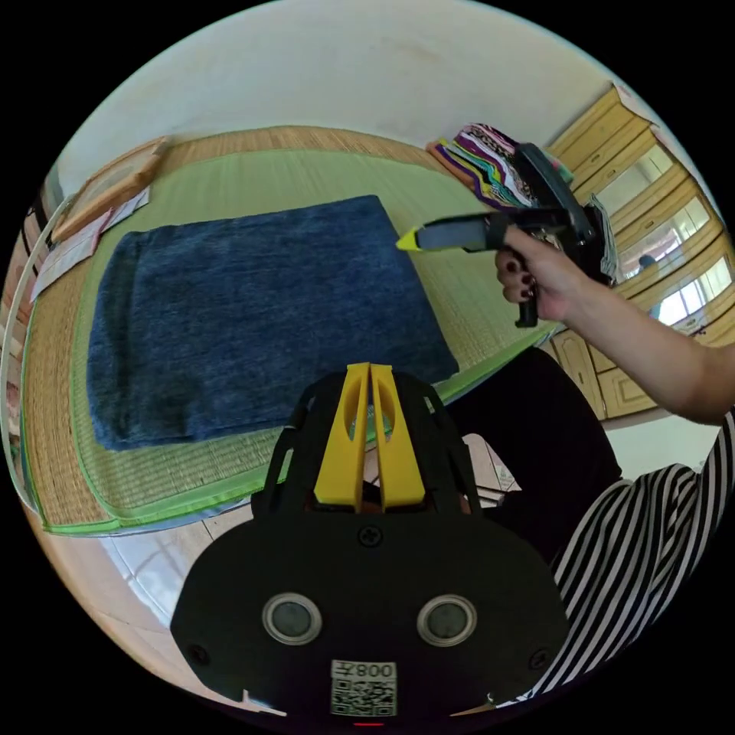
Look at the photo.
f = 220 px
1. Report the point-to-point distance between the blue jeans at (253, 305) and the spot at (340, 311).
~13.6 cm
2. Estimate depth: the can at (359, 496).
This photo doesn't show any can.
